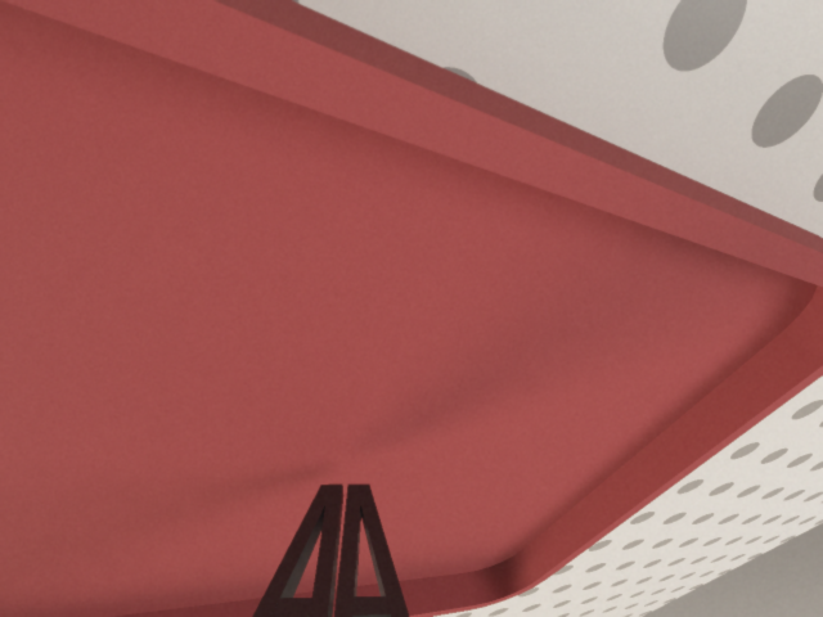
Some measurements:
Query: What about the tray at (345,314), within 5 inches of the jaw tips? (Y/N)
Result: Y
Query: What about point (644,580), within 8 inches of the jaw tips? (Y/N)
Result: N
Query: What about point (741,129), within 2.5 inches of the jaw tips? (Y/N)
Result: N
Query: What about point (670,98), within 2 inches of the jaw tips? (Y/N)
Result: N
